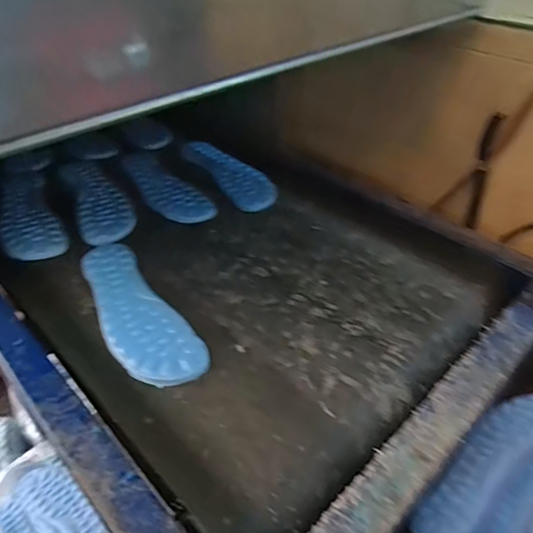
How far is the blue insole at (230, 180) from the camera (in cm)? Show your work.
Endpoints: (193, 141), (266, 208)
Actual size ≈ 17.8 cm
Size in pixels = √((266 - 193)² + (208 - 141)²) = 99 px
Focal length ≈ 460 px
Depth = focal length × actual size / size in pixels = 460 × 17.8 / 99 = 82.7 cm
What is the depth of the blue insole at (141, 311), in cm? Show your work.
Endpoints: (85, 254), (186, 383)
Actual size ≈ 19.9 cm
Size in pixels = √((186 - 85)² + (383 - 254)²) = 164 px
Depth = focal length × actual size / size in pixels = 460 × 19.9 / 164 = 55.8 cm
